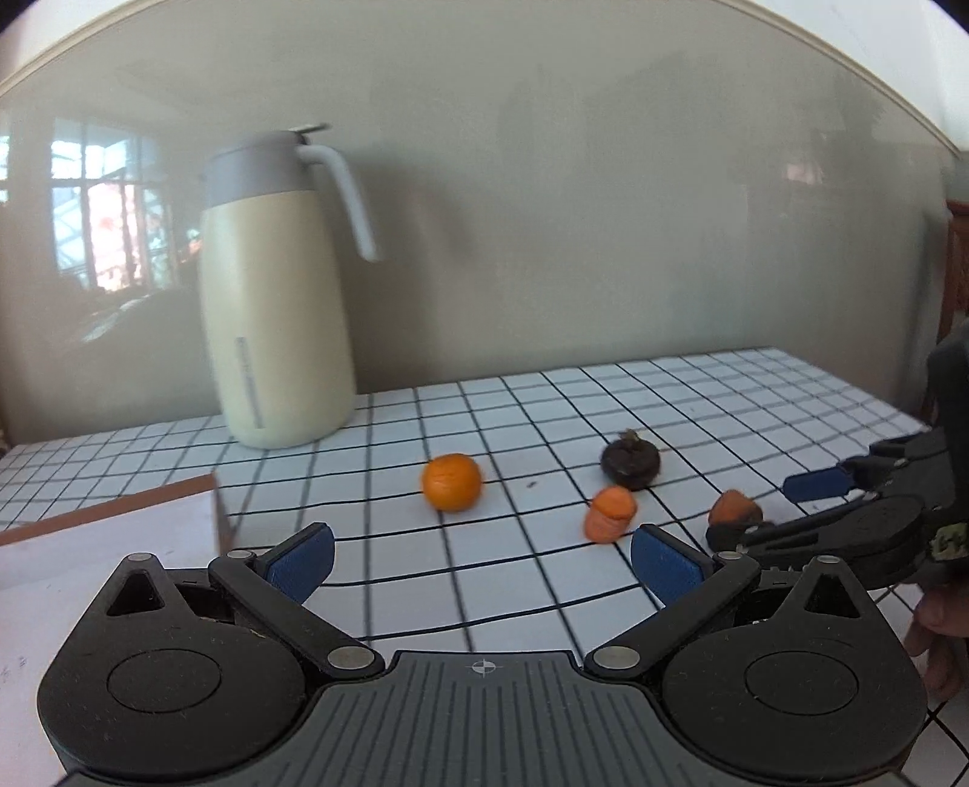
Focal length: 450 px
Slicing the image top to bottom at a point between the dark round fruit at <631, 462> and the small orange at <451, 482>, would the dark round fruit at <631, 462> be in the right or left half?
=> Right
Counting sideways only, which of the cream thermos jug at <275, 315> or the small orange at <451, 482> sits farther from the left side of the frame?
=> The small orange
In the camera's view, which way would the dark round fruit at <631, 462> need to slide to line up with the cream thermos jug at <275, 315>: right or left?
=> Left
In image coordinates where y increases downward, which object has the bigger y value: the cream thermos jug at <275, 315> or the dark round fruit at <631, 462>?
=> The dark round fruit
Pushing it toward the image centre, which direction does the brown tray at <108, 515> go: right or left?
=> Right
